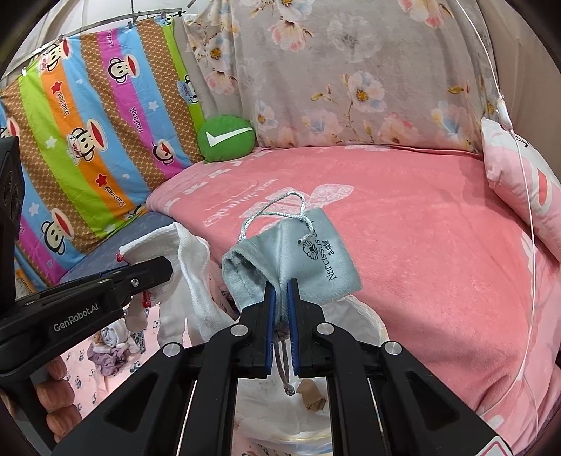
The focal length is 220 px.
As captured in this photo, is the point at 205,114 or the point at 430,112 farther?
the point at 205,114

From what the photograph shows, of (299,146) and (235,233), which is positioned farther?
(299,146)

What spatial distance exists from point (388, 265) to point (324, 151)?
0.662m

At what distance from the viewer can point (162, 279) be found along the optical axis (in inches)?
5.12

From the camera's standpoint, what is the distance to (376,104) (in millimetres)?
641

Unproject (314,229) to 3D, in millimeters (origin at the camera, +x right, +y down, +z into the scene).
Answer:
(22, -4, 147)

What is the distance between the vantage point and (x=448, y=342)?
0.660ft

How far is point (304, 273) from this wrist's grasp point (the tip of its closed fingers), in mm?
19

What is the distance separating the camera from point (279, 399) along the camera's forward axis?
13.93 inches

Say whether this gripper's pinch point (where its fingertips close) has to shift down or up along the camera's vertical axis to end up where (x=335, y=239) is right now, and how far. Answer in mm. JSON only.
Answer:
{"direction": "up", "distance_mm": 34}

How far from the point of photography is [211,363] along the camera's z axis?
0.058 metres

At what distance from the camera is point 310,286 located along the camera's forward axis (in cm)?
12.6

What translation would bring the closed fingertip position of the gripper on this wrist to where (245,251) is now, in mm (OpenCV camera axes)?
(-23, -27, 0)

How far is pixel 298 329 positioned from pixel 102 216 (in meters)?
1.160

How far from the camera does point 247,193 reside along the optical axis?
2.231 feet

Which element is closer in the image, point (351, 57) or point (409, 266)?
point (409, 266)

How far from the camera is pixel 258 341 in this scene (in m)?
0.073

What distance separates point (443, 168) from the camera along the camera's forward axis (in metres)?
0.499

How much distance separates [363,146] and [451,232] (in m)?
0.613

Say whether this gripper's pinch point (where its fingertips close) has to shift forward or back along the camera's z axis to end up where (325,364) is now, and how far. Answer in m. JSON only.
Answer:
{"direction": "back", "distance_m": 0.064}

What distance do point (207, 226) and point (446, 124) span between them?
85.0cm

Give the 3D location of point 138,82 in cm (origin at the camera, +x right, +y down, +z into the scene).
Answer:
(-74.0, -79.6, 72.4)

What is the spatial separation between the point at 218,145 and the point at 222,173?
0.319 meters

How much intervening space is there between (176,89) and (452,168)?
1.344 metres

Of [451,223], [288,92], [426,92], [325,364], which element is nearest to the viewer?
[325,364]

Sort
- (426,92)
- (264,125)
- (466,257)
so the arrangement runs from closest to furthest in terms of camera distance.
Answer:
(466,257) → (426,92) → (264,125)

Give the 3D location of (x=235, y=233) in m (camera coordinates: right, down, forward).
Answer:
(-0.107, -0.006, 0.494)
